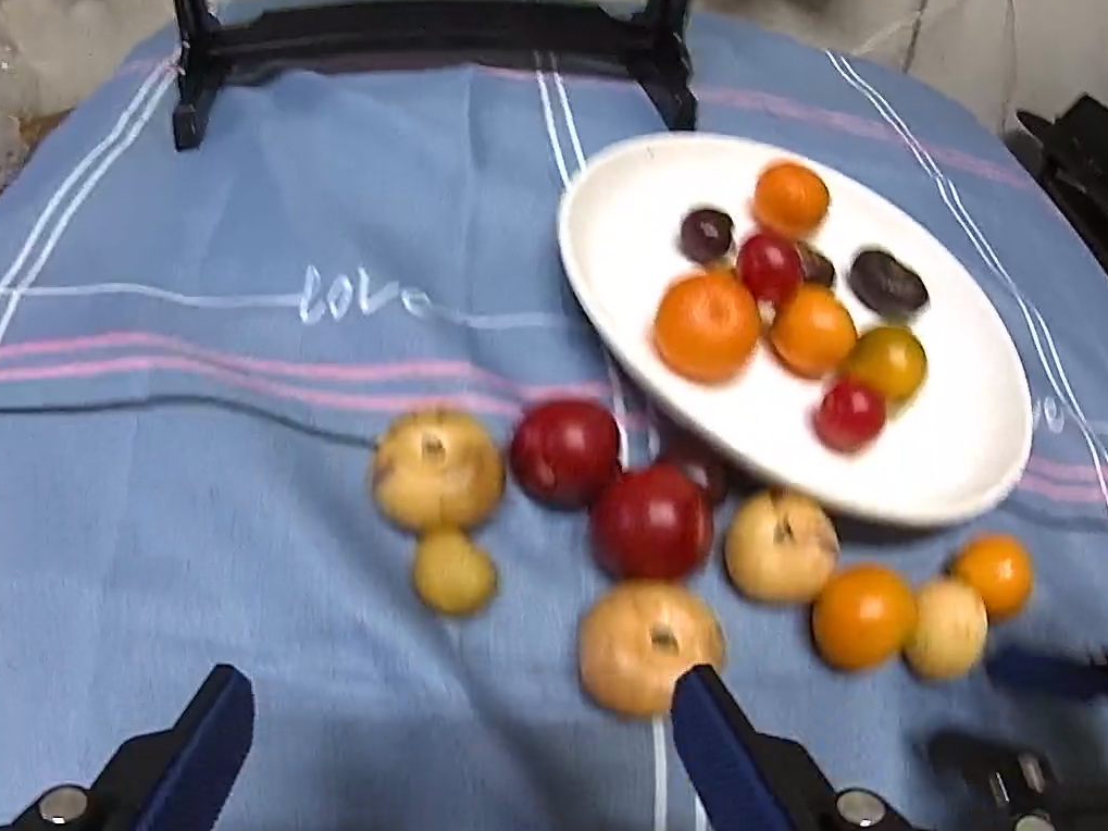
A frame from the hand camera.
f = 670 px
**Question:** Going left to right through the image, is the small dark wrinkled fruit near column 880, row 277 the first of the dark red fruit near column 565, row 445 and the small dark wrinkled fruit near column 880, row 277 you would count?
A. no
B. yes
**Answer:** A

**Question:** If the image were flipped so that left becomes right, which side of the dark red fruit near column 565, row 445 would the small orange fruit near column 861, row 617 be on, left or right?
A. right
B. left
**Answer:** B

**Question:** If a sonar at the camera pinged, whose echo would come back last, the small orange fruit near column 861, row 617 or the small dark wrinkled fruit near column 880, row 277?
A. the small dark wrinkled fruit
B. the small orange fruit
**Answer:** A

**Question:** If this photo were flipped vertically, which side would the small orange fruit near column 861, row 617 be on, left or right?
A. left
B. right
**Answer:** B

